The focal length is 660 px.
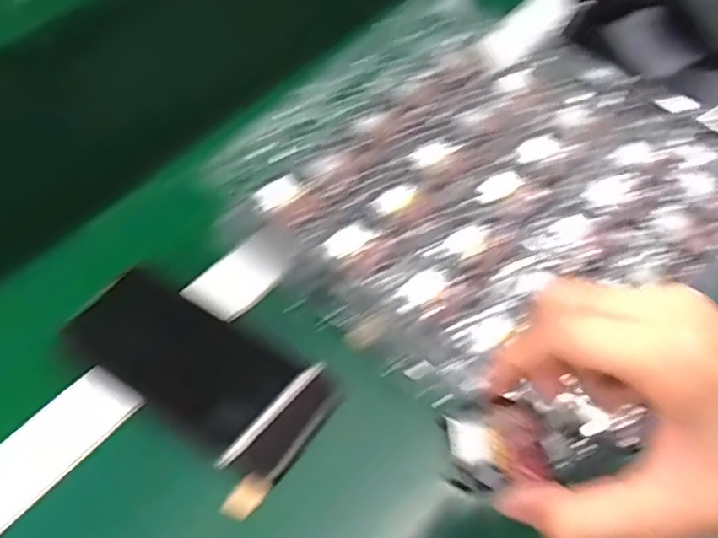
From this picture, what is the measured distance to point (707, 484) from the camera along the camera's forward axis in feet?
0.74

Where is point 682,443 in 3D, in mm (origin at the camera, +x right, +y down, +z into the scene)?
(115, 62, 225)

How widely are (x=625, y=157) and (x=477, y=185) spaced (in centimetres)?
11.8

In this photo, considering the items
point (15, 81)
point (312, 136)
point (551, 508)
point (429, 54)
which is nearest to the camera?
point (551, 508)

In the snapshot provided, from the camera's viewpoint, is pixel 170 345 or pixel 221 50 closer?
pixel 170 345

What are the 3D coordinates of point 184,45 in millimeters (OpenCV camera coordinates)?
(-216, -278, 877)

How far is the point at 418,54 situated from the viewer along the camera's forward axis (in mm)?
528

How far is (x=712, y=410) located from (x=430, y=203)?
246mm

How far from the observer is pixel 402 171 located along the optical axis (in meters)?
0.45

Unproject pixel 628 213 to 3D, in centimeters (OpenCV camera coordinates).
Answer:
(17.9, -3.7, 43.1)

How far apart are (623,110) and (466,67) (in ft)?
0.40

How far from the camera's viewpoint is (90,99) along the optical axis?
877 mm

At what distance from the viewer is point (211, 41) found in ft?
2.88

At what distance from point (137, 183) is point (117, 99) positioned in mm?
107

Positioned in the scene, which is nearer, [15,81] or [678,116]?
[678,116]

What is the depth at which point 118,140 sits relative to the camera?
90.1cm

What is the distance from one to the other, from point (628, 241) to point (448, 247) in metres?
0.12

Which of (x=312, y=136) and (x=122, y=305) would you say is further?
(x=312, y=136)

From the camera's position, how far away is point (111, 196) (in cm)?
91.7

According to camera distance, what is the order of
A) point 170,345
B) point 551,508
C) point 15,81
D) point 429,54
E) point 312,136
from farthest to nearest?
point 15,81
point 429,54
point 312,136
point 170,345
point 551,508

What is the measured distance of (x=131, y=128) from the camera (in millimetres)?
899

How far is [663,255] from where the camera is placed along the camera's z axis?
0.40m

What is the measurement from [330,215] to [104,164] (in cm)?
58.9
